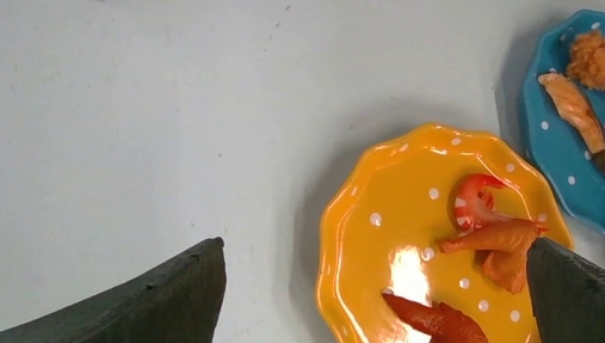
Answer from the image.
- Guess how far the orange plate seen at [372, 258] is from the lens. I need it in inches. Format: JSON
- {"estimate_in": 13.3}
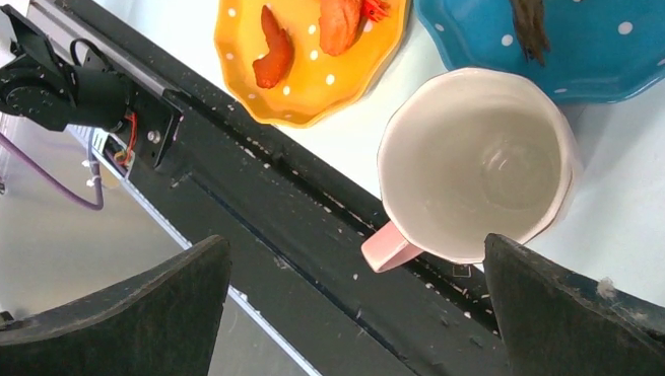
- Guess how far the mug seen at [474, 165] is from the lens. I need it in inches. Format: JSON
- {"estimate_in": 10.3}
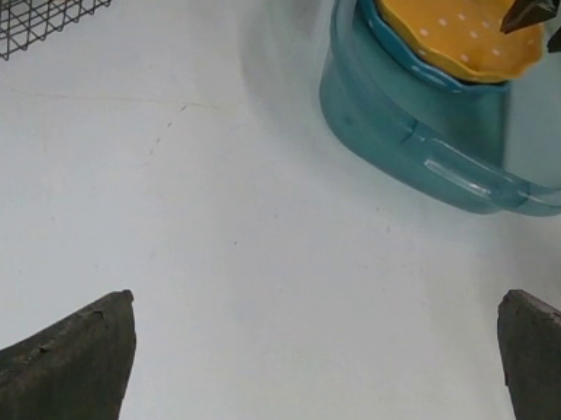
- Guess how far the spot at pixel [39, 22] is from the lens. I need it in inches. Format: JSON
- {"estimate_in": 16.7}
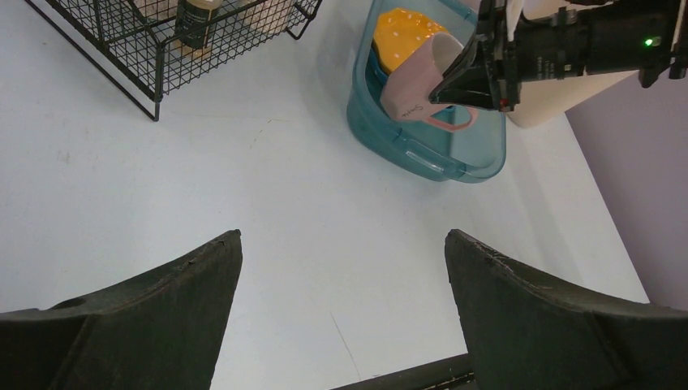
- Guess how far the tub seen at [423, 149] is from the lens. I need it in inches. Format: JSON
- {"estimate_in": 16.7}
